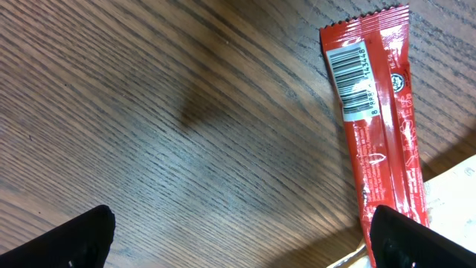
**Question:** In this wrist-cam shot, is the red stick packet right of the fingers?
1. No
2. Yes
**Answer:** 2. Yes

**Question:** In the gripper's frame of reference, is the red stick packet up or down from the jaws' axis, and how much?
1. down by 63 millimetres
2. up by 63 millimetres
**Answer:** 2. up by 63 millimetres

**Question:** what's the forward distance to the red stick packet from the fingertips along the tool axis
1. 72 millimetres
2. 136 millimetres
3. 254 millimetres
4. 39 millimetres
**Answer:** 4. 39 millimetres

